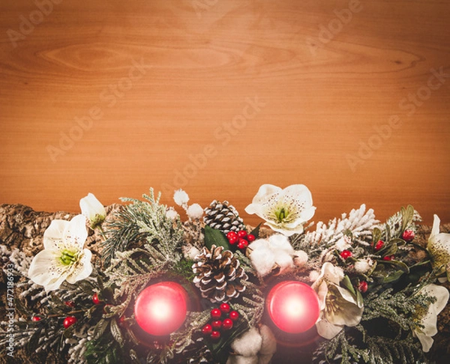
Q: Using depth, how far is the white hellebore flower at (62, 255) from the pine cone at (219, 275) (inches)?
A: 5.8 in
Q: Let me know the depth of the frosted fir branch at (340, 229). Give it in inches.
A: 16.7 in
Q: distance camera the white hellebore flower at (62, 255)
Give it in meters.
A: 0.405 m
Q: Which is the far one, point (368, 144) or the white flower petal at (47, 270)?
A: point (368, 144)
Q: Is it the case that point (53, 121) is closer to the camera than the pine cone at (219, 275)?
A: no
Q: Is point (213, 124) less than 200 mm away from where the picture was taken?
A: no
